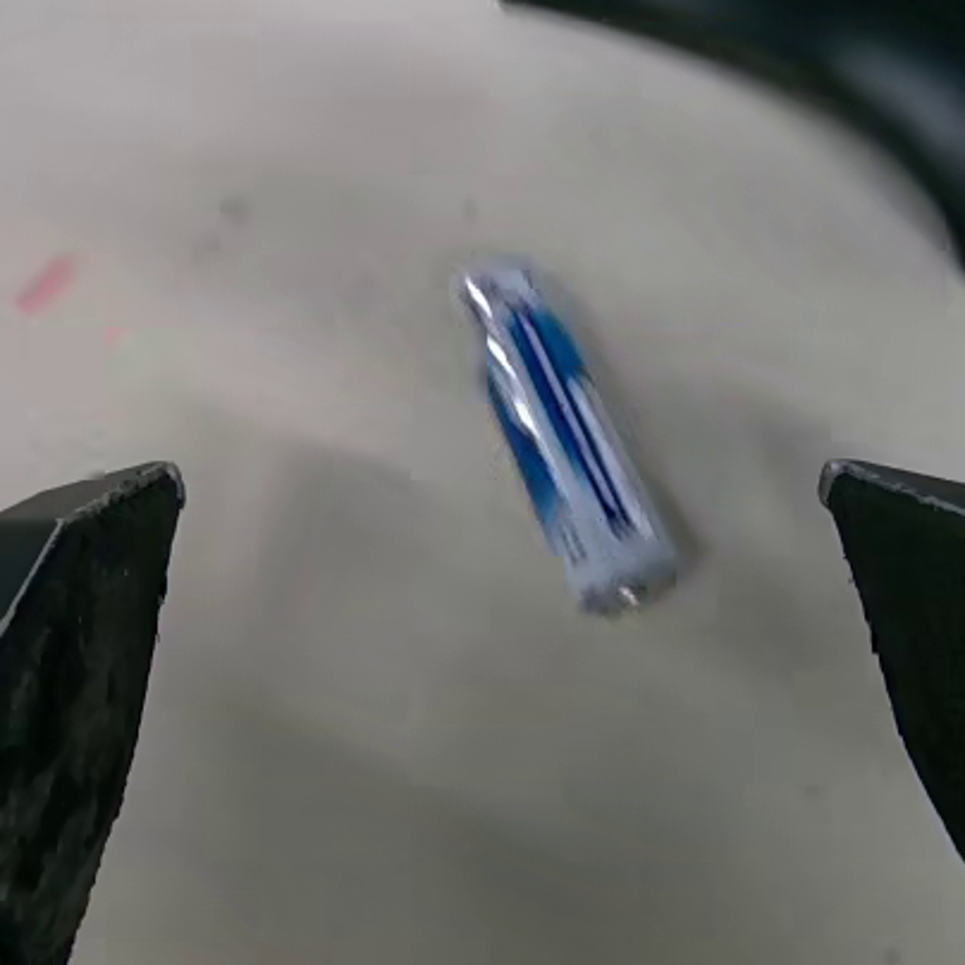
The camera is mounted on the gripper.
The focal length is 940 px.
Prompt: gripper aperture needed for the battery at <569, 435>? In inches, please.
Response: Probably around 0.5 in.

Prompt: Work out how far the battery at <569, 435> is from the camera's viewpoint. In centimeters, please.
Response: Looks like 12.5 cm.

